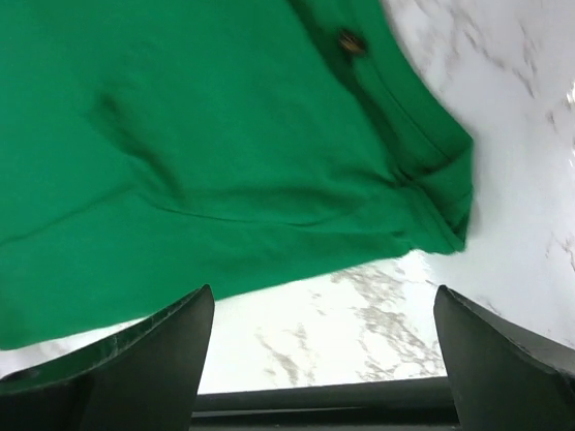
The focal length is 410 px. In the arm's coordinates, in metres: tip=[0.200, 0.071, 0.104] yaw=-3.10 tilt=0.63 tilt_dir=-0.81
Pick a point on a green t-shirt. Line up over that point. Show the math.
Green t-shirt: at (205, 126)
Spot straight below the gripper: (398, 215)
Gap right in the image ≈ -0.134 m
Gap up in the image ≈ 0.043 m
Image right, in the arm's axes = (cos(yaw), sin(yaw)) = (cos(-3.10), sin(-3.10)) = (-0.999, -0.042)
Image up, in the arm's axes = (-sin(yaw), cos(yaw)) = (0.042, -0.999)
Move = gap right × image right + gap up × image up = -0.134 × (-0.999, -0.042) + 0.043 × (0.042, -0.999) = (0.136, -0.037) m
Goal = tip + move = (0.200, 0.071) + (0.136, -0.037) = (0.336, 0.034) m
Distance to move = √(0.136² + (-0.037)²) = 0.141 m
Lined up already (within 0.02 m)? 0.141 ≥ 0.02, so no
